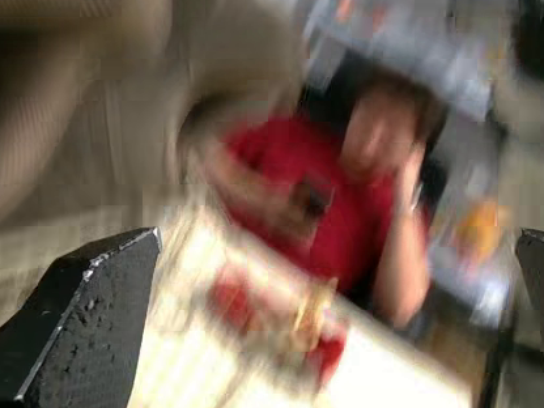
How far is the spot at 47,277 from where the picture was taken, in inches?
2.9 inches
Say the depth of the spot at 62,268. Answer in inches.
3.0 inches
Which one is more in the foreground, the spot at 251,283 or the spot at 542,296?
the spot at 542,296
depth of the spot at 277,9
Answer in inches.
8.3 inches
Is it the case that the spot at 509,126 is closer to the camera than the spot at 77,280? (Y/N)
N
